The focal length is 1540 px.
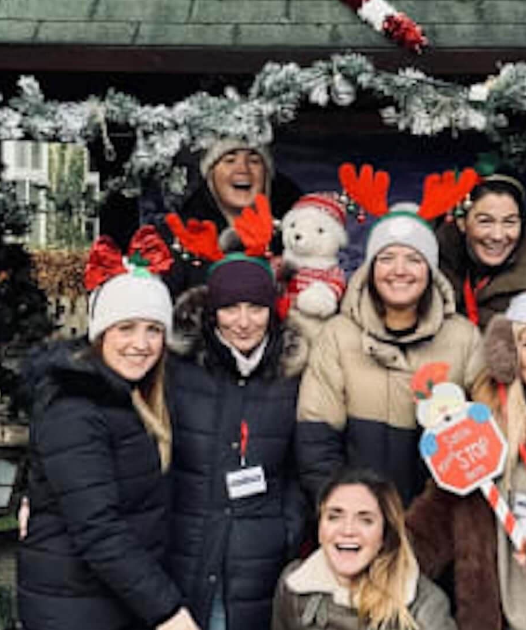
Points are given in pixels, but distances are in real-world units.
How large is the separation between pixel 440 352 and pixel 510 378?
39 cm

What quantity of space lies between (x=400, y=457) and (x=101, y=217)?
181 inches

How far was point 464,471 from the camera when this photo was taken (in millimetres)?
4426

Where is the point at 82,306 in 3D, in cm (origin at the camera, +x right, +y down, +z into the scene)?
(-194, -8, 1685)

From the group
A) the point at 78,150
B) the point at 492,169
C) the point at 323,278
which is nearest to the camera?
the point at 323,278

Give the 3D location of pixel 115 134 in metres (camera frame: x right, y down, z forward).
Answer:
(-0.63, -0.77, 6.78)

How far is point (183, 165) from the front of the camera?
20.9 ft

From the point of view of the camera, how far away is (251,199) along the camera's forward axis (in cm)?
573

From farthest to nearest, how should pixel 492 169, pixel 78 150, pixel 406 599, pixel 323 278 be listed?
pixel 78 150 → pixel 492 169 → pixel 323 278 → pixel 406 599

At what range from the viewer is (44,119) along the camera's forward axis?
549 cm

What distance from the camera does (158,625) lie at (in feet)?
14.3

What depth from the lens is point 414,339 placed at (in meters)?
4.82

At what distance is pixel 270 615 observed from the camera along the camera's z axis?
4.72 metres

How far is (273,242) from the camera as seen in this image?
277 inches

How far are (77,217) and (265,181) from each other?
103 centimetres

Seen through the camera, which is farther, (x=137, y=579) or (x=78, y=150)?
(x=78, y=150)

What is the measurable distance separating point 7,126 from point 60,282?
11.9m

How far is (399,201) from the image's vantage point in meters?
7.67

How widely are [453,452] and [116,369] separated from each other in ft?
3.29

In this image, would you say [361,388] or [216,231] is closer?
[361,388]

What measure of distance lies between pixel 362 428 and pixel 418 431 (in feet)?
0.60

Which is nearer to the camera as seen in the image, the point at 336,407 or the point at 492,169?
the point at 336,407

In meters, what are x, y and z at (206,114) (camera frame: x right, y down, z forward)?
(-0.19, -0.69, 5.49)
